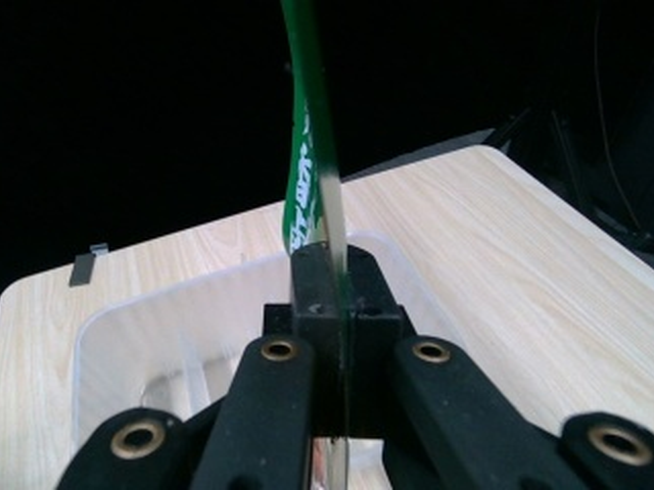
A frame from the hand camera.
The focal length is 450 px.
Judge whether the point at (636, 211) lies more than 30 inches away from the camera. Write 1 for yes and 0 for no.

1

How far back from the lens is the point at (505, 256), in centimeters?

approx. 46 centimeters

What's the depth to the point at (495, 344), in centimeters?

approx. 39 centimeters

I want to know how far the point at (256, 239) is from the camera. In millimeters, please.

approx. 483 millimeters

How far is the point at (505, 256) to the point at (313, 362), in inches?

approx. 17 inches

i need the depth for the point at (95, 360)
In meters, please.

approx. 0.30 meters

